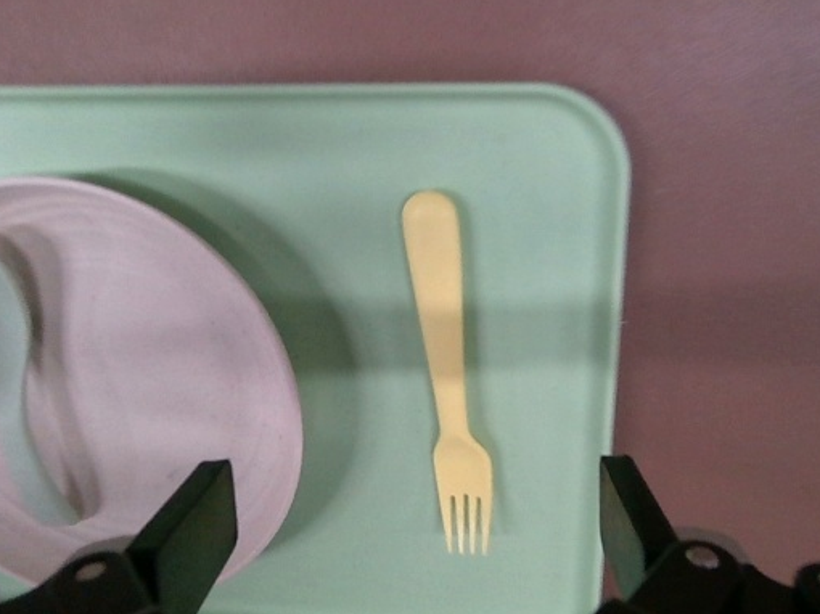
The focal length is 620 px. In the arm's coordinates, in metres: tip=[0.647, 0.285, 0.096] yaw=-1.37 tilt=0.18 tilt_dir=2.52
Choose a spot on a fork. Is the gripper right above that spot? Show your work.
Fork: pixel (442, 351)
Going straight down, the gripper lands at: (461, 329)
Offset right in the picture ≈ -0.008 m
Offset up in the picture ≈ -0.010 m
Picture right, in the arm's axes = (cos(yaw), sin(yaw)) = (cos(-1.37), sin(-1.37)) = (0.199, -0.980)
Picture up, in the arm's axes = (-sin(yaw), cos(yaw)) = (0.980, 0.199)
Move = offset right × picture right + offset up × picture up = -0.008 × (0.199, -0.980) + (-0.010) × (0.980, 0.199) = (-0.011, 0.006) m
New position = tip + move = (0.647, 0.285) + (-0.011, 0.006) = (0.636, 0.291) m
Length of the move = √((-0.011)² + 0.006²) = 0.013 m
Lined up (within 0.02 m)? 0.013 < 0.02, so yes
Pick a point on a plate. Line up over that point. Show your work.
Plate: pixel (150, 384)
Going straight down, the gripper lands at: (461, 329)
Offset right in the picture ≈ -0.142 m
Offset up in the picture ≈ -0.031 m
Picture right, in the arm's axes = (cos(yaw), sin(yaw)) = (cos(-1.37), sin(-1.37)) = (0.199, -0.980)
Picture up, in the arm's axes = (-sin(yaw), cos(yaw)) = (0.980, 0.199)
Move = offset right × picture right + offset up × picture up = -0.142 × (0.199, -0.980) + (-0.031) × (0.980, 0.199) = (-0.059, 0.133) m
New position = tip + move = (0.647, 0.285) + (-0.059, 0.133) = (0.588, 0.418) m
Length of the move = √((-0.059)² + 0.133²) = 0.145 m
Lined up before the move (within 0.02 m)? 0.145 ≥ 0.02, so no
